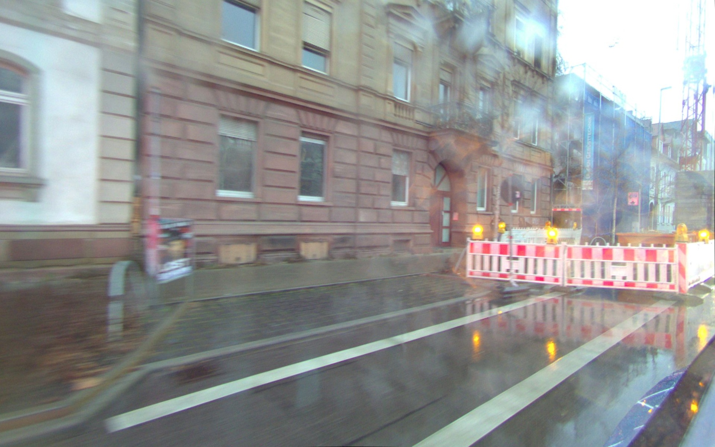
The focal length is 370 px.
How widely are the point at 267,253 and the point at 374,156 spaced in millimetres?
4672

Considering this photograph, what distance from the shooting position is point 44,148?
22.6ft

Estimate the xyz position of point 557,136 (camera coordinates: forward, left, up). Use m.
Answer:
(21.51, -11.93, 4.63)

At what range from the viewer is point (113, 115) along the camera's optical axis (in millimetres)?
7487

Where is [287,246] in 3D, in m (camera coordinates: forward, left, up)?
(9.98, 1.76, -0.69)

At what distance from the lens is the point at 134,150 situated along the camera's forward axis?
7771mm

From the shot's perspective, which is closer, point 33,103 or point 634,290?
point 33,103

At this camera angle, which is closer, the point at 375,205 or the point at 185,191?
the point at 185,191

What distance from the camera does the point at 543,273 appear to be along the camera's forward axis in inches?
351

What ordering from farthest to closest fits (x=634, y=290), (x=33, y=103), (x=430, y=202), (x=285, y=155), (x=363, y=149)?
(x=430, y=202) → (x=363, y=149) → (x=285, y=155) → (x=634, y=290) → (x=33, y=103)

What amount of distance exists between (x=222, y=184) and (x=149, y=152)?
177 cm

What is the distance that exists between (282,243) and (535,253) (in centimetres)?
637

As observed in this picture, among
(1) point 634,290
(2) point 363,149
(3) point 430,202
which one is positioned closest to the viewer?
(1) point 634,290

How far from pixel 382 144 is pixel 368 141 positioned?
649 millimetres

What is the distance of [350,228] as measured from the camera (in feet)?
37.7

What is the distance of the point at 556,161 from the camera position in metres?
21.2

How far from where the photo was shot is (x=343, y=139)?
36.7 feet

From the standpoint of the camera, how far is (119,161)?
298 inches

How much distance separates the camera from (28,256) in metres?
6.71

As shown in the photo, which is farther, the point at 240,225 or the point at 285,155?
the point at 285,155

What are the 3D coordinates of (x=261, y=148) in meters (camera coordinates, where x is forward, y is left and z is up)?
(9.61, 2.38, 1.76)

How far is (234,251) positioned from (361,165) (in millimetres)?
4766

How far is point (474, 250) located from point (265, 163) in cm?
576
